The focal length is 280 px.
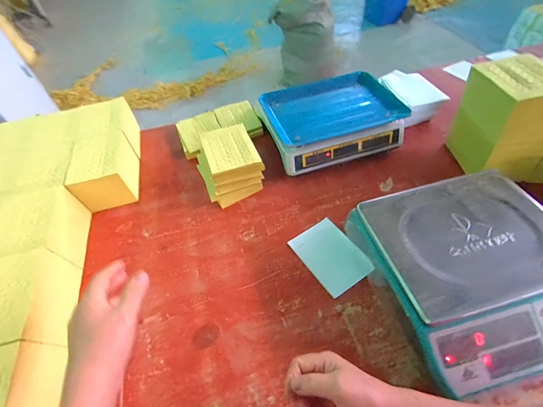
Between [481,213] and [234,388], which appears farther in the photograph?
[481,213]

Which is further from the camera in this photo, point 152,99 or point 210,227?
point 152,99

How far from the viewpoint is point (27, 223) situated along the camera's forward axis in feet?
1.770

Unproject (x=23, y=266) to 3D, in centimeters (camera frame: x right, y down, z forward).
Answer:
(-43.0, 10.8, 47.4)

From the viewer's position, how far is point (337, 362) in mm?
367

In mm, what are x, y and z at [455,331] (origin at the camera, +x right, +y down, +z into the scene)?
(265, 186, 416)

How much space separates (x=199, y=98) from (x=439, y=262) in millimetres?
2435

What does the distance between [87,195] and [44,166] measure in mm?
126

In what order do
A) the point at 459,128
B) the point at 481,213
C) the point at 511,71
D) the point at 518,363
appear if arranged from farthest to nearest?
the point at 459,128, the point at 511,71, the point at 481,213, the point at 518,363

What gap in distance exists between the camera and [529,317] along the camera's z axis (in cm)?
42.6

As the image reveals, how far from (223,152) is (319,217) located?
0.880ft

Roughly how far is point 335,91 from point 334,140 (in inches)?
7.87

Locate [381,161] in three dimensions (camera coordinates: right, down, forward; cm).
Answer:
(28.8, -11.1, 75.1)

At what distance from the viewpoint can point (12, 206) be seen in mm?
569

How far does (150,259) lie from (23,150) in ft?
1.467

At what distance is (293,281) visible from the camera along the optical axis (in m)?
0.556

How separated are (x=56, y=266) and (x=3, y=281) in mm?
75

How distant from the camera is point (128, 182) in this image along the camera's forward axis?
0.674m

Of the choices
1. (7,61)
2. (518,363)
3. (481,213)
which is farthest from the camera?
(7,61)

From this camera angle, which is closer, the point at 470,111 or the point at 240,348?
the point at 240,348

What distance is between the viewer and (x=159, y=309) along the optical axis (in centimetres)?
53.6

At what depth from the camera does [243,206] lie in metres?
0.678

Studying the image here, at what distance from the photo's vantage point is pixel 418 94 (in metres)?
0.849
